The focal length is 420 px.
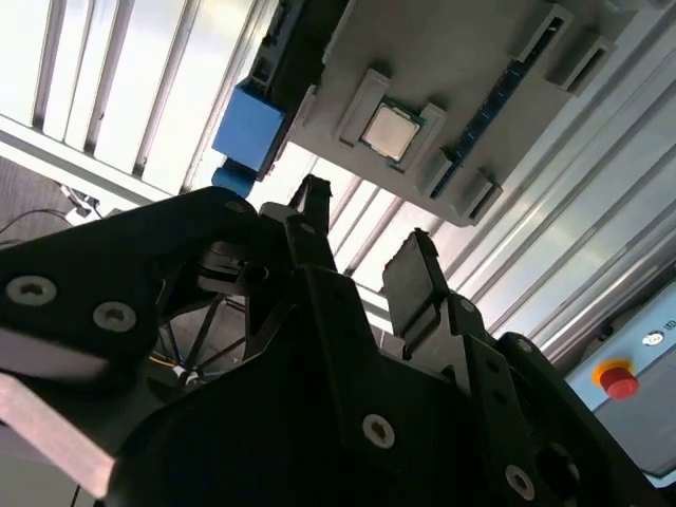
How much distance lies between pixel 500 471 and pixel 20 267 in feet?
0.274

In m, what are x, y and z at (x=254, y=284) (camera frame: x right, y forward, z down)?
(-0.021, 0.107, 0.008)

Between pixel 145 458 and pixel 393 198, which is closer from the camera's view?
pixel 145 458

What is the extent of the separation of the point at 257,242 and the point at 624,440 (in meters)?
0.530

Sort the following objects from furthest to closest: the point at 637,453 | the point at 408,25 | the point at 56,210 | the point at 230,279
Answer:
the point at 56,210
the point at 637,453
the point at 408,25
the point at 230,279

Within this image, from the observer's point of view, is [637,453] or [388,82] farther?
[637,453]

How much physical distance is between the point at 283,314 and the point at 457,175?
0.871ft

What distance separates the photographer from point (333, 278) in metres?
0.093

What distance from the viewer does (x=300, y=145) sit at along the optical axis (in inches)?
12.58

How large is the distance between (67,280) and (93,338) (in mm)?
13

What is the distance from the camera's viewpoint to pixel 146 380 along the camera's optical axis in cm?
6.9

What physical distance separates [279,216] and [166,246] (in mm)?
40

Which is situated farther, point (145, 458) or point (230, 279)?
point (230, 279)

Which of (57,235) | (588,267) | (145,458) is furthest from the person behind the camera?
(588,267)

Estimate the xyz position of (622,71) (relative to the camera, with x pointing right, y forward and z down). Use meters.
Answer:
(0.203, 0.293, -0.128)

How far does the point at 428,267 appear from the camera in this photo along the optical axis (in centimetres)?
13.1

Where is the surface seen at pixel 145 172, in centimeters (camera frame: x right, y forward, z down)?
(-15.7, 34.4, -6.5)

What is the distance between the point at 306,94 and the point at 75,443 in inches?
5.41

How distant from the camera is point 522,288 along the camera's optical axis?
15.49 inches

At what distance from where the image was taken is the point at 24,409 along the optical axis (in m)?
0.061

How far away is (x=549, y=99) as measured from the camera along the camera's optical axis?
297 millimetres

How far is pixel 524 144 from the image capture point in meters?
0.314

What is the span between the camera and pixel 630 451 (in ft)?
1.533
